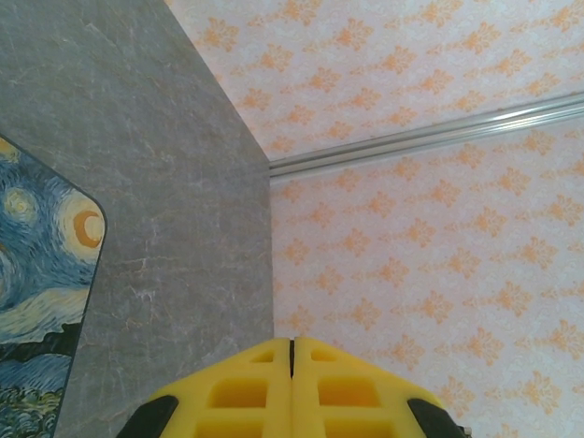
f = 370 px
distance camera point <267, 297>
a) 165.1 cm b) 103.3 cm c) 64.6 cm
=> c) 64.6 cm
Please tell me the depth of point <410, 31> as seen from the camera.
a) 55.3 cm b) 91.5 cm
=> a) 55.3 cm
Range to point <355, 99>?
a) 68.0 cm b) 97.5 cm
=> a) 68.0 cm
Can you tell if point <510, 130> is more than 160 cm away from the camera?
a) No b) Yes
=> a) No
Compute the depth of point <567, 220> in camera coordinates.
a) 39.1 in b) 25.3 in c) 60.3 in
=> b) 25.3 in
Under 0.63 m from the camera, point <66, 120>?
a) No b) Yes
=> b) Yes
